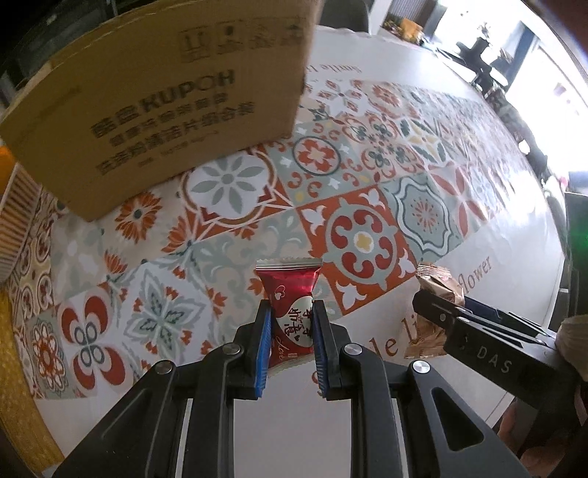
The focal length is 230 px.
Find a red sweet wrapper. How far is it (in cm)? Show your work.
Position in the image: (289, 281)
Edge pixels: (288, 258), (294, 360)
Apparent span = √((294 − 288)² + (360 − 258)²) = 102 px
Real span ≈ 5.2 cm
Depth = focal length × real span ÷ apparent span = 230 × 5.2 ÷ 102 = 11.7 cm
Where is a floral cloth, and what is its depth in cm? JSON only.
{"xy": [384, 175], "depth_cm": 21.9}
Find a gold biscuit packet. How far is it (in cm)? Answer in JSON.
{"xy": [436, 279], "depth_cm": 14.8}
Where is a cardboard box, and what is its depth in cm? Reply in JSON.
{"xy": [174, 85], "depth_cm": 9.8}
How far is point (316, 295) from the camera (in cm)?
17.5
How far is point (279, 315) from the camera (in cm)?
10.4
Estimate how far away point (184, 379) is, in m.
0.061
